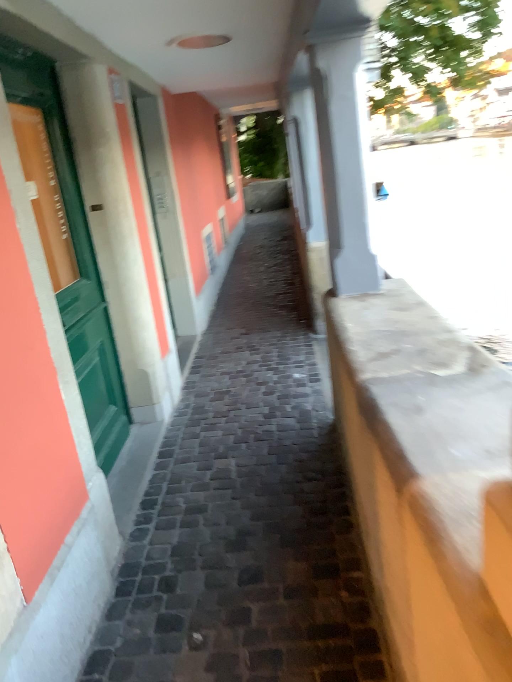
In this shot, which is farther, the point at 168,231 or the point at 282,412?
the point at 168,231

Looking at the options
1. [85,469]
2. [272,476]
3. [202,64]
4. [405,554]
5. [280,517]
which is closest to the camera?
[405,554]

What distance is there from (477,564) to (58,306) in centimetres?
203

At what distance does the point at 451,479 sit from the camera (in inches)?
44.1

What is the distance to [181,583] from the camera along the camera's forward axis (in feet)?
6.58

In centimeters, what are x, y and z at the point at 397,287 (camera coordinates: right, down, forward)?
(66, -21, 264)

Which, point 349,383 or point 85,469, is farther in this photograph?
point 85,469

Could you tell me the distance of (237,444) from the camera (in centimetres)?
294

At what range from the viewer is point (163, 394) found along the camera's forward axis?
3328 mm

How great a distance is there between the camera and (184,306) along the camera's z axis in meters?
4.76

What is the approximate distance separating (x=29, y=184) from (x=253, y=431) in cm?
175

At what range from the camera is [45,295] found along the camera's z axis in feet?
5.91

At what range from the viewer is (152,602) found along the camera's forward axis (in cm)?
193

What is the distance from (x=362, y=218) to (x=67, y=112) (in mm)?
1527

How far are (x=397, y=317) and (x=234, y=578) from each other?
1.12 m

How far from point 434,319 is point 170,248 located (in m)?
2.89

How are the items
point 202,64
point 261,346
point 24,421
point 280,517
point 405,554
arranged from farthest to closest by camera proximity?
point 261,346 → point 202,64 → point 280,517 → point 24,421 → point 405,554

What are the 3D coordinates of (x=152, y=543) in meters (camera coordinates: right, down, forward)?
(-0.41, 0.83, 2.25)

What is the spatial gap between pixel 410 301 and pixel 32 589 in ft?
5.64

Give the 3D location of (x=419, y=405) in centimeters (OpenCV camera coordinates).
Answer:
(41, 18, 144)

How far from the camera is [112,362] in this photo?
10.1 feet

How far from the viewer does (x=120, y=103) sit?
304 centimetres
